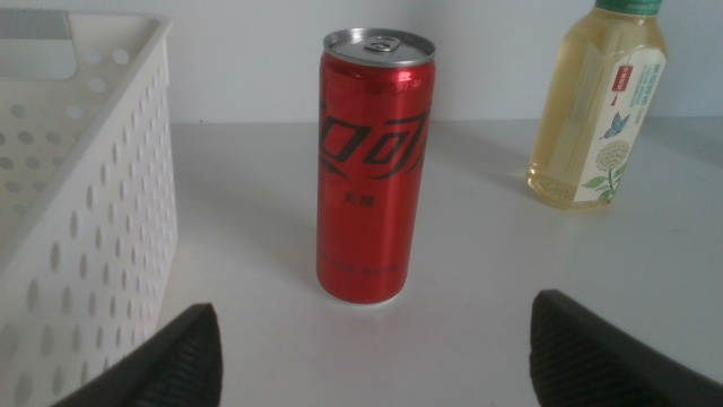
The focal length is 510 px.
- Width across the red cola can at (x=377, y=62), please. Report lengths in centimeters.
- around 5.3 cm
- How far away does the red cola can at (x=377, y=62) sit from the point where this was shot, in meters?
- around 0.221 m
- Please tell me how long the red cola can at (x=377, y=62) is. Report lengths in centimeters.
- around 15.4 cm
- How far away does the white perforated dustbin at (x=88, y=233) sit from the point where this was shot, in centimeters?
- around 16.7 cm
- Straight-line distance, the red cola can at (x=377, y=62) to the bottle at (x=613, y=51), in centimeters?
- around 22.1 cm
